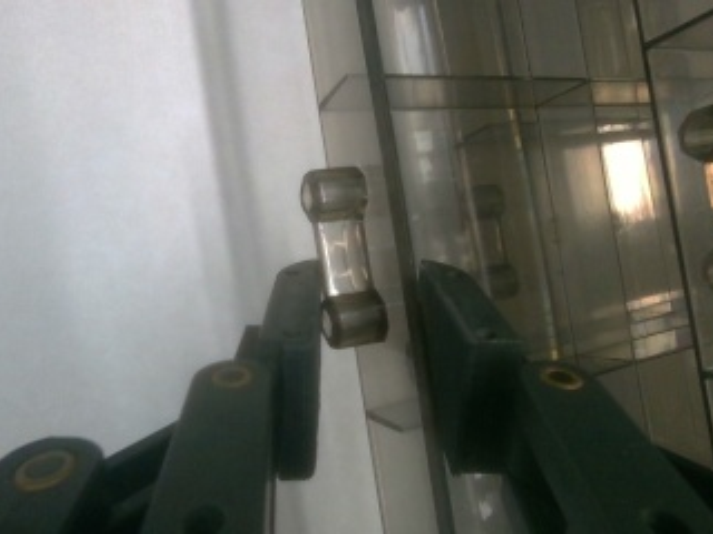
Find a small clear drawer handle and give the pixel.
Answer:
[342,256]

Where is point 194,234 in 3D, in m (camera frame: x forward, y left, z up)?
(0.137, 0.047, 0.009)

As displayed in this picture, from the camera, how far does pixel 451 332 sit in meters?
0.082

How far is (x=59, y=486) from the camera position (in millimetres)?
51

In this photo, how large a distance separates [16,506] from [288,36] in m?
0.144

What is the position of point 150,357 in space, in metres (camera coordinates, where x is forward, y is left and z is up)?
(0.130, 0.057, -0.025)

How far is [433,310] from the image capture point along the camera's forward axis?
0.092 m

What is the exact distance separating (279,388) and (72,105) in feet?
0.345

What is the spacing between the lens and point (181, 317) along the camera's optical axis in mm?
134

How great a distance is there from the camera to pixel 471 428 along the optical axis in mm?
78

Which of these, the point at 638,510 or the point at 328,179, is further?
the point at 328,179

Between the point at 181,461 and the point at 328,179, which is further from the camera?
the point at 328,179

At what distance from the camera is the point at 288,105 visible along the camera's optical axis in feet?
0.496

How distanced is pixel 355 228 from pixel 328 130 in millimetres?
68

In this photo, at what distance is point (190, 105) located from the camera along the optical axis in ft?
0.456

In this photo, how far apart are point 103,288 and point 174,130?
0.049m

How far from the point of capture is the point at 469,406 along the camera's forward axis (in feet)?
0.253
